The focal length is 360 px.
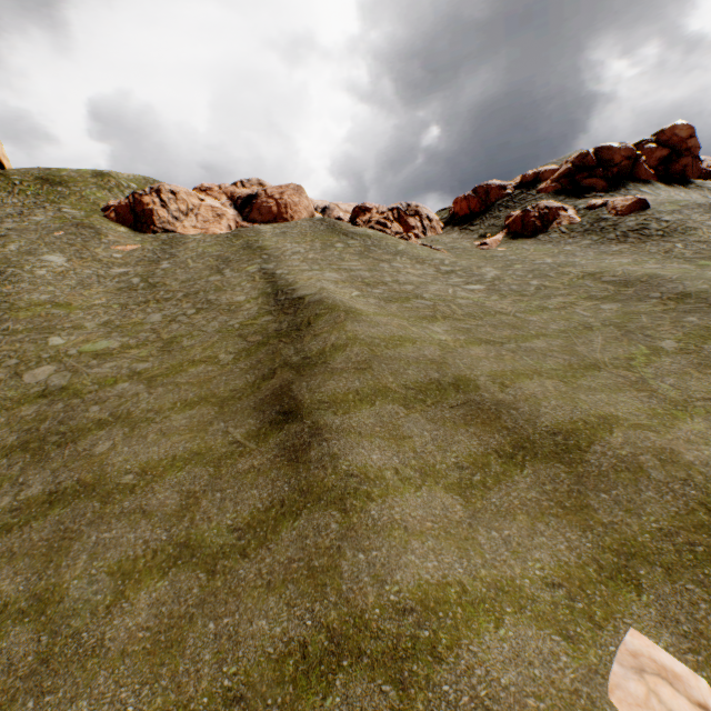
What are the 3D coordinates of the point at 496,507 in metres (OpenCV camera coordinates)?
(3.39, 3.66, 8.58)

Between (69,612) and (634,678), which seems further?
(69,612)

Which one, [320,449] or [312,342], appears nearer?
[320,449]

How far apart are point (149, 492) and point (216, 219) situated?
39.8 m

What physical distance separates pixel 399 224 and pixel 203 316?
106 ft

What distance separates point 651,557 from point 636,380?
25.3 feet

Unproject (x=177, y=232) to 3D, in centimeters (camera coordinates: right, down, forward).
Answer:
(-2027, -1395, 4041)

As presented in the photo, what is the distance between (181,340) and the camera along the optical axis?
18266 mm

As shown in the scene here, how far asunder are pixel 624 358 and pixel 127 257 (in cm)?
3756

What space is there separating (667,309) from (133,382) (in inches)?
1002

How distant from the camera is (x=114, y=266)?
30.3 meters

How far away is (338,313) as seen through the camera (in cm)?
1673

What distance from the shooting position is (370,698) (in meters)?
5.30

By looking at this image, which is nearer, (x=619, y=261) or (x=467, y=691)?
(x=467, y=691)

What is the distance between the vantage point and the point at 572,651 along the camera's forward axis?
5.91 metres

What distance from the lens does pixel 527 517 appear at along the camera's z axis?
834cm

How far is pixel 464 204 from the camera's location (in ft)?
166

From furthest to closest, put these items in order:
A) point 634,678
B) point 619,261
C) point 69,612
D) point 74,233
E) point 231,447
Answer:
1. point 74,233
2. point 619,261
3. point 231,447
4. point 69,612
5. point 634,678

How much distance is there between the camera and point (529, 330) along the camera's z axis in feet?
57.0

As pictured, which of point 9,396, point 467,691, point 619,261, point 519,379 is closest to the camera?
point 467,691

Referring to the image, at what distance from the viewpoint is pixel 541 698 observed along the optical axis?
5246 millimetres

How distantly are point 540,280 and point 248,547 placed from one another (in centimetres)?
2490

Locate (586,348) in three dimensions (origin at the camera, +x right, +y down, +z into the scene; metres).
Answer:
(9.98, -0.31, 15.40)
